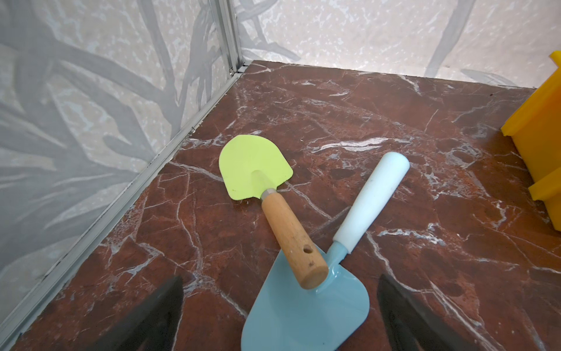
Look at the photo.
- Image-frame vertical shift to point the jaws at the light blue toy trowel: Down.
- end effector lateral offset to the light blue toy trowel: Right 11 mm.
- the green spatula located at (x=254, y=166) lateral offset relative to the gripper: Left 28 mm.
